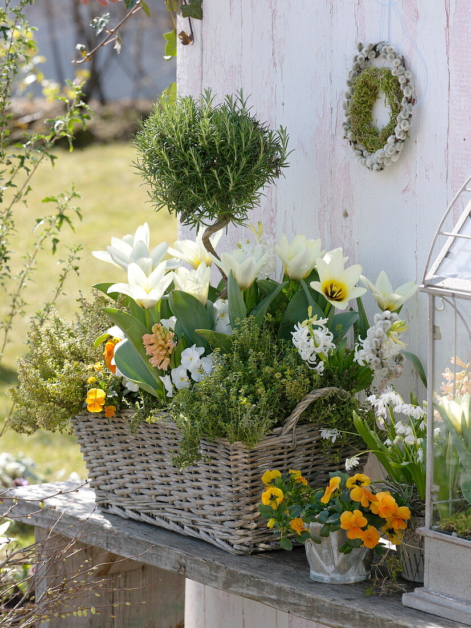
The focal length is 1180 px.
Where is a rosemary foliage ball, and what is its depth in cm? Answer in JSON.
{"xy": [207, 157], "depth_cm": 190.7}
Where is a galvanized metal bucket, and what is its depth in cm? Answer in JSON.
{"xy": [335, 559], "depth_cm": 172.4}
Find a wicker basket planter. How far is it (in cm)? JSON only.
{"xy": [200, 486], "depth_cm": 186.3}
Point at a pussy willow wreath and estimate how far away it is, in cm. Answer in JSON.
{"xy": [364, 99], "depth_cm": 192.3}
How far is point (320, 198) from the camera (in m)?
2.070
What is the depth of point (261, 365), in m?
1.806
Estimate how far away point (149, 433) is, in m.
1.944
